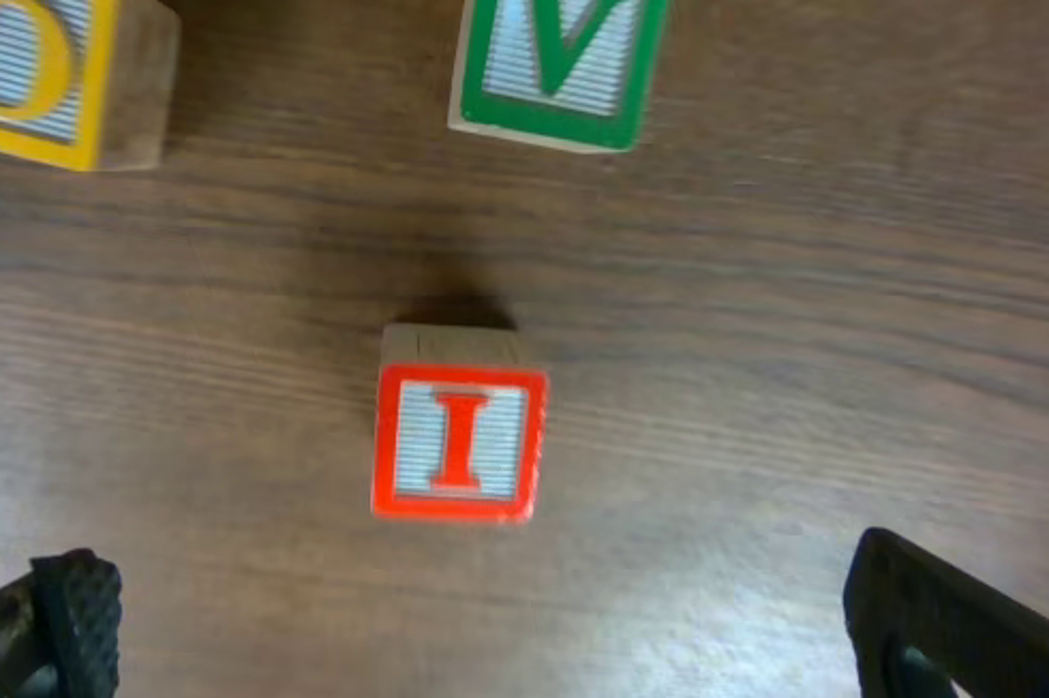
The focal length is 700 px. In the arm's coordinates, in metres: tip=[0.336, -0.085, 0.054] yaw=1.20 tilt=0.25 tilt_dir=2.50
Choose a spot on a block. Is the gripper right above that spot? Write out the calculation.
Block: pixel (35, 48)
Spot straight below the gripper: (443, 488)
Offset right in the picture ≈ -0.063 m
Offset up in the picture ≈ 0.074 m
Picture right, in the arm's axes = (cos(yaw), sin(yaw)) = (cos(1.20), sin(1.20)) = (0.362, 0.932)
Picture up, in the arm's axes = (-sin(yaw), cos(yaw)) = (-0.932, 0.362)
Move = offset right × picture right + offset up × picture up = -0.063 × (0.362, 0.932) + 0.074 × (-0.932, 0.362) = (-0.092, -0.032) m
Goal = tip + move = (0.336, -0.085) + (-0.092, -0.032) = (0.244, -0.117) m
Distance to move = √((-0.092)² + (-0.032)²) = 0.097 m
Lined up (within 0.02 m)? 0.097 ≥ 0.02, so no
